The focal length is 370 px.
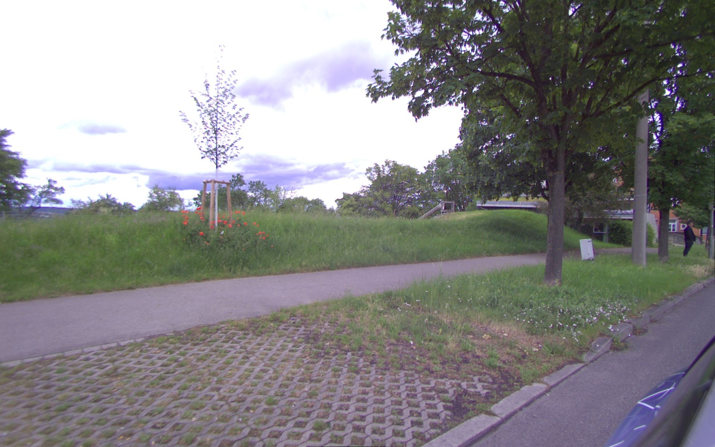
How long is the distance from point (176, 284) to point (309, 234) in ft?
16.3

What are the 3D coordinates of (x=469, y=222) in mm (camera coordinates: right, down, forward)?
(6057, 165, 19209)

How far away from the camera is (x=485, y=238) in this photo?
16.9 m

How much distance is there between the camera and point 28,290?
5.97m

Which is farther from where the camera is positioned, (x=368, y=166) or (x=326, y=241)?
(x=368, y=166)

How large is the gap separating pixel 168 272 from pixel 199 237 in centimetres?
155

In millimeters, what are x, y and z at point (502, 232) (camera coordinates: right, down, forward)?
(8008, 707, 19693)

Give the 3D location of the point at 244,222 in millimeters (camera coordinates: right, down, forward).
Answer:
(-3039, 79, 10341)

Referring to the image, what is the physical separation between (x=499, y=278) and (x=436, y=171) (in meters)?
65.4

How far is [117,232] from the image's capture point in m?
8.79

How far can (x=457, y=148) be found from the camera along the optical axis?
2066 cm

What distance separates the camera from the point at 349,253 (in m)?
10.6

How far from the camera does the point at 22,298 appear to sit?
5766 mm

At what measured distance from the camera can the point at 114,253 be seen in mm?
7791

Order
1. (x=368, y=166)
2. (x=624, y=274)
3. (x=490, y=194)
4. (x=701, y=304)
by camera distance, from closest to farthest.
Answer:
1. (x=701, y=304)
2. (x=624, y=274)
3. (x=490, y=194)
4. (x=368, y=166)

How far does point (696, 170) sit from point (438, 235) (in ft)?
31.1

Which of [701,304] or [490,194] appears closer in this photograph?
[701,304]

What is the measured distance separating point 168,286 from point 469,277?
585cm

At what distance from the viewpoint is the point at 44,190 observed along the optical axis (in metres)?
32.3

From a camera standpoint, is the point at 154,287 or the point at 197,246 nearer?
the point at 154,287

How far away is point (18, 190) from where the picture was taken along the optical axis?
1354 inches

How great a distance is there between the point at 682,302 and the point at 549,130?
4328 mm

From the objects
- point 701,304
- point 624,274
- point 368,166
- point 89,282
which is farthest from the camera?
point 368,166
